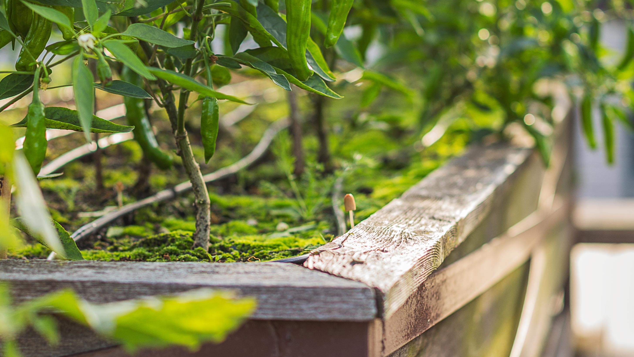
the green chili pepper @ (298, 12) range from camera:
571 millimetres
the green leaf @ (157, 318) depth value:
363 millimetres
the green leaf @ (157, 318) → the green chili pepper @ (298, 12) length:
265 millimetres
